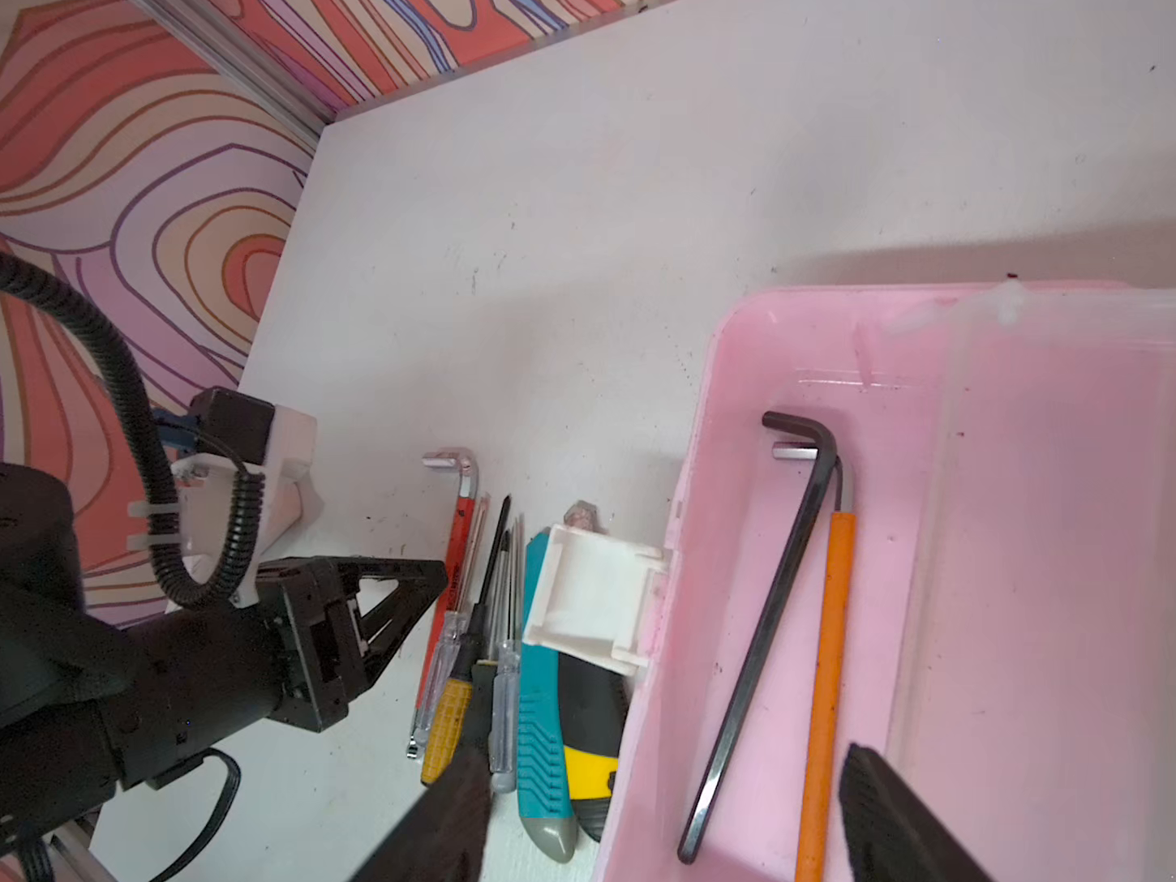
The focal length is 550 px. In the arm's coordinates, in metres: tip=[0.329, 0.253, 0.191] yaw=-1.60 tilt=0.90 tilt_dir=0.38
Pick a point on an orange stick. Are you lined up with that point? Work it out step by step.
Orange stick: at (840, 543)
Going straight down, the gripper lands at: (825, 711)
Offset right in the image ≈ 0.015 m
Offset up in the image ≈ 0.066 m
Image right, in the arm's axes = (cos(yaw), sin(yaw)) = (cos(-1.60), sin(-1.60)) = (-0.029, -1.000)
Image up, in the arm's axes = (-sin(yaw), cos(yaw)) = (1.000, -0.029)
Move = offset right * image right + offset up * image up = 0.015 * (-0.029, -1.000) + 0.066 * (1.000, -0.029) = (0.066, -0.017) m
Target = tip + move = (0.329, 0.253) + (0.066, -0.017) = (0.395, 0.236) m
Distance to move = sqrt(0.066^2 + (-0.017)^2) = 0.068 m
Lined up (within 0.02 m)? 0.068 >= 0.02, so no
